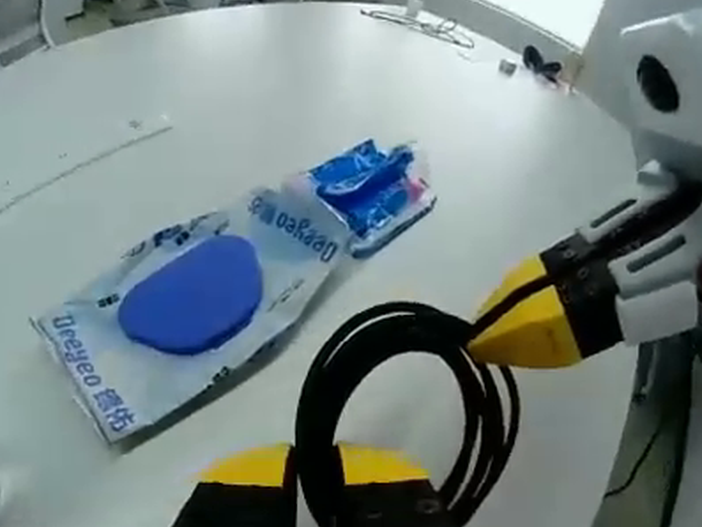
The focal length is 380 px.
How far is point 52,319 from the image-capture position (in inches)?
7.10

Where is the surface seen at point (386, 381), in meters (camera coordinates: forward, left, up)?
(0.238, -0.024, -0.078)

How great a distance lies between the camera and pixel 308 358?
237 mm

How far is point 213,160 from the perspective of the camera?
0.350m

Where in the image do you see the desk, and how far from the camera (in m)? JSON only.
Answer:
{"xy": [181, 91], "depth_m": 0.443}

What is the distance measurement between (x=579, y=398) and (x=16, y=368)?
1.432 ft

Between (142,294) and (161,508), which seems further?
(142,294)

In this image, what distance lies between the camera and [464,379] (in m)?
0.163

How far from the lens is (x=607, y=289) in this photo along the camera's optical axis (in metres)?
0.107

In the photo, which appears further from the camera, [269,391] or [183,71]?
[183,71]

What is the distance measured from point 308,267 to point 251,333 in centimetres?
6.4

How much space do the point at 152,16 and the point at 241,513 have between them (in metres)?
3.061

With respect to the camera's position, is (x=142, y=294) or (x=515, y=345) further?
(x=142, y=294)

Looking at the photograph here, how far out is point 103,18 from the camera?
267.6 cm

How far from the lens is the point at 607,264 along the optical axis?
0.116 meters

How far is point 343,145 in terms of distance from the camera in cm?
41.6

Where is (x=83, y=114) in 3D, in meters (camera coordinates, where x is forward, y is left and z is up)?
(0.372, 0.348, 0.207)

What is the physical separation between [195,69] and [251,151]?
271 millimetres
